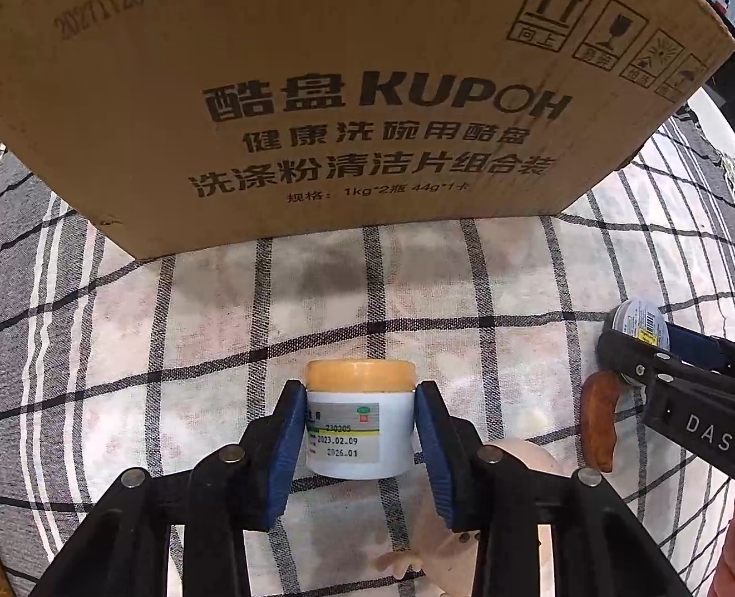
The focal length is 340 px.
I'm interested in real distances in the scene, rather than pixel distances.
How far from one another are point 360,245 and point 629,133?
5.14 inches

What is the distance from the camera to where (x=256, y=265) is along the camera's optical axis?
15.1 cm

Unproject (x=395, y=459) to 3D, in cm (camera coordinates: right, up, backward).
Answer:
(1.0, -5.4, -10.6)

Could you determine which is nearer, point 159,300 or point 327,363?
point 327,363

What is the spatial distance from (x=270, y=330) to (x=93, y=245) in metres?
0.120

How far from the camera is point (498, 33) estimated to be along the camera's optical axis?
57 mm

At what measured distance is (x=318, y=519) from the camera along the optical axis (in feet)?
0.407

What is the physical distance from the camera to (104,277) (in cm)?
14.1

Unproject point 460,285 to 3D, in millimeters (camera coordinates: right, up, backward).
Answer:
(44, 6, -158)

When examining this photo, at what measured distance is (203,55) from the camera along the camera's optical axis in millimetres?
53

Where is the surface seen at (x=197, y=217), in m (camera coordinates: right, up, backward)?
(-0.065, 0.032, -0.118)

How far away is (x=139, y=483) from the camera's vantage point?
0.200 ft

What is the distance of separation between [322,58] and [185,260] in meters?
0.121

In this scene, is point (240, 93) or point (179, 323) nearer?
point (240, 93)

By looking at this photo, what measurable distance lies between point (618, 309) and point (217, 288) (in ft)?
0.682

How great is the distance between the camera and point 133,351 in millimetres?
134

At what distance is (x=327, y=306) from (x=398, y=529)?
106 millimetres

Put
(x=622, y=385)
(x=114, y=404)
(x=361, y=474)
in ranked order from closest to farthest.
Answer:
(x=361, y=474)
(x=114, y=404)
(x=622, y=385)

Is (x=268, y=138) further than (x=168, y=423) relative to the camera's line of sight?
No

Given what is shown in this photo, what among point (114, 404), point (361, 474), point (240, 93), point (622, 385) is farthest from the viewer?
point (622, 385)

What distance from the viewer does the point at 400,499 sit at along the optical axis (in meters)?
0.130

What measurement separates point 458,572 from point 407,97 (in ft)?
0.507

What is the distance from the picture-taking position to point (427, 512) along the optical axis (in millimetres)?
106
